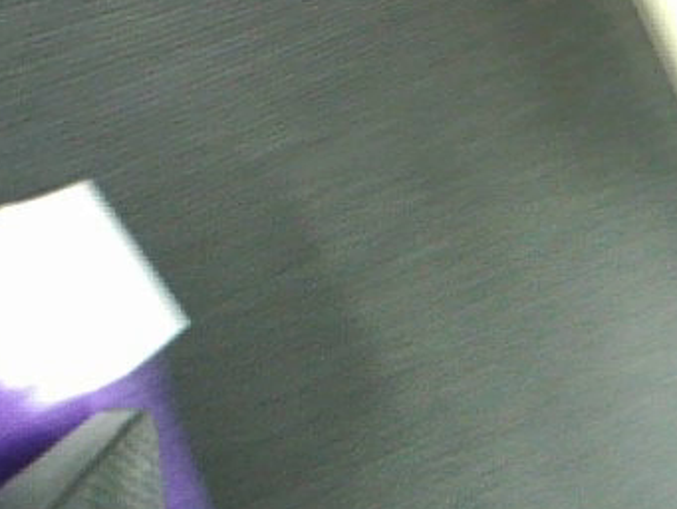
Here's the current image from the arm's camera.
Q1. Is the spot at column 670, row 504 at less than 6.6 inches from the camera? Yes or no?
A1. no

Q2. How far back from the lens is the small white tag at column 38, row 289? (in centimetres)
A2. 14.4 centimetres

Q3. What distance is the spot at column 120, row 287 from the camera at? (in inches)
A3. 6.0 inches

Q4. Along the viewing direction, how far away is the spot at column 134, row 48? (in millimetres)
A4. 166 millimetres

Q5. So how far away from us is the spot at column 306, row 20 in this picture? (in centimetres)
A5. 19.4 centimetres

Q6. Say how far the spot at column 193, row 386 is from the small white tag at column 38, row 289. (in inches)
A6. 1.1 inches

